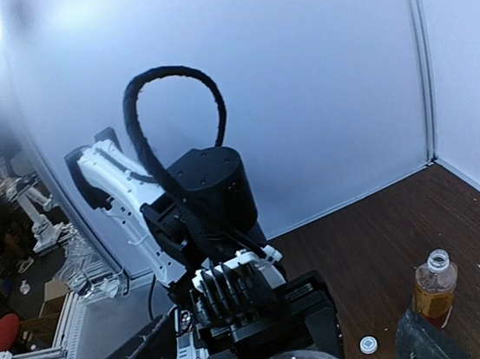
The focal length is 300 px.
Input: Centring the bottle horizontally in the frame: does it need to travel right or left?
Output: left
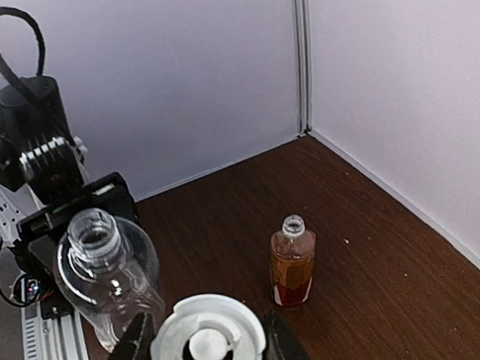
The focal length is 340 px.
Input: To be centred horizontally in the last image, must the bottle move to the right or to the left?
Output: right
